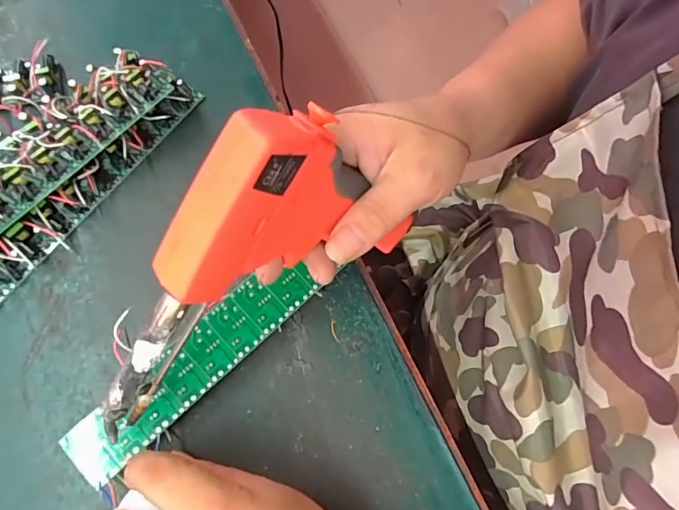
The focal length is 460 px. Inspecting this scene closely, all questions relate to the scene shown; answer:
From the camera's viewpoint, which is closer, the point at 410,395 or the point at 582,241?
the point at 582,241

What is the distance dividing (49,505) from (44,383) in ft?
0.23

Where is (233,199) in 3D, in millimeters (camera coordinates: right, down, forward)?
(-40, -21, 173)

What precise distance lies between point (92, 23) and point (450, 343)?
387 mm

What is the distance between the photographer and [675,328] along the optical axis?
17.7 cm

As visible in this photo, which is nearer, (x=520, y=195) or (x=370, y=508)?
(x=370, y=508)

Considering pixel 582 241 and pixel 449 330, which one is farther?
pixel 449 330

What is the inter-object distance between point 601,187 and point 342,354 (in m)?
0.18

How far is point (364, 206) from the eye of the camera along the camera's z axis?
0.23 metres

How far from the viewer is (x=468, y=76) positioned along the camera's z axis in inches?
11.30

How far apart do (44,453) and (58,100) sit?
0.783 ft

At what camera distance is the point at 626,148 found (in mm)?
229

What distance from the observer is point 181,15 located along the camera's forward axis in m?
0.38

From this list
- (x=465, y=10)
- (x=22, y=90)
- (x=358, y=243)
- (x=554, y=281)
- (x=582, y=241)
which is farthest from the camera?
(x=465, y=10)

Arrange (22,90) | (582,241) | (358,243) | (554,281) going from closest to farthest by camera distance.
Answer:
(358,243)
(582,241)
(554,281)
(22,90)

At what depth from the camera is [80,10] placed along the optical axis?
37.7 cm

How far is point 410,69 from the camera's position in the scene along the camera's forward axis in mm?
1458

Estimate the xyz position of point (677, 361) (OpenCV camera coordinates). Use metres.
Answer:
(0.133, 0.042, 0.181)

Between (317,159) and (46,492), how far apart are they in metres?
0.25

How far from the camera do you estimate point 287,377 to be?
0.954 ft

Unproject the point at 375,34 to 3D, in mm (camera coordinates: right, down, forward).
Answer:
(111, -670, 1392)

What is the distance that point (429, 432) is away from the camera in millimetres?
284

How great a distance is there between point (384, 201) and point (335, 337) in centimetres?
11.4
